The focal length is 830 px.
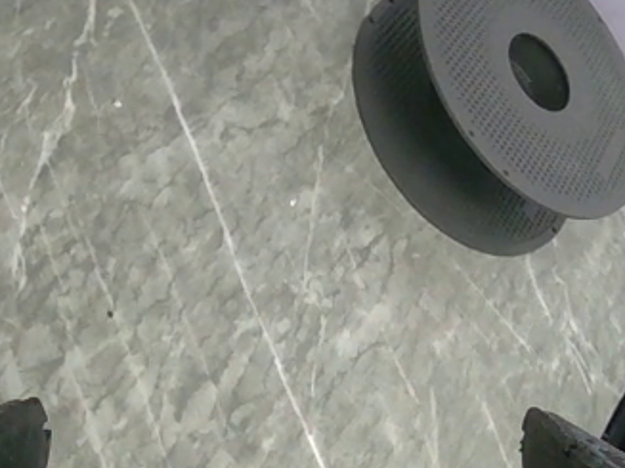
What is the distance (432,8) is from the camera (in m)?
0.490

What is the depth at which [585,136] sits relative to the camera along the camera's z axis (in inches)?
20.96

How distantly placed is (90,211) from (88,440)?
0.110 meters

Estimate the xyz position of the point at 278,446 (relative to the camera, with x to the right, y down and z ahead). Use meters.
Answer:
(-0.017, 0.106, 0.403)

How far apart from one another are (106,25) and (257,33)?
9.5cm

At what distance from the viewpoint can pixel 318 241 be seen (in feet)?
1.532

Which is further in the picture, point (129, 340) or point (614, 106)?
point (614, 106)

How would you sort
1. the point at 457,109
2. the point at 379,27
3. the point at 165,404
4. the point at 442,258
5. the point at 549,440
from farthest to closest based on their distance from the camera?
1. the point at 379,27
2. the point at 442,258
3. the point at 457,109
4. the point at 165,404
5. the point at 549,440

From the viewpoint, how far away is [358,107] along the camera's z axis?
1.719 feet

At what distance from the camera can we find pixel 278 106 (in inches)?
19.21

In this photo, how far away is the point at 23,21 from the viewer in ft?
1.366

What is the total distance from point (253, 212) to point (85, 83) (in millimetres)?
107

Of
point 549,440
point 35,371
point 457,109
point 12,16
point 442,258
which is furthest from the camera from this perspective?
point 442,258

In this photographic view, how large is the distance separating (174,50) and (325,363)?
0.188m

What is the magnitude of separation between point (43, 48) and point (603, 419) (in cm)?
41.3

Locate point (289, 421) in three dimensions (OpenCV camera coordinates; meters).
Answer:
(-0.012, 0.095, 0.412)

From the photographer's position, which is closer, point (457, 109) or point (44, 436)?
point (44, 436)

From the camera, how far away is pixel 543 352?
53.6 cm

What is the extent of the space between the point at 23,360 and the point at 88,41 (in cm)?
17.2

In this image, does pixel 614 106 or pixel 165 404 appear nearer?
pixel 165 404

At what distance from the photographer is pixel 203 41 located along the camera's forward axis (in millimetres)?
475

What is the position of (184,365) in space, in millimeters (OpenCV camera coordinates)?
(-62, 64, 392)

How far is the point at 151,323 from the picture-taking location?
0.391 m
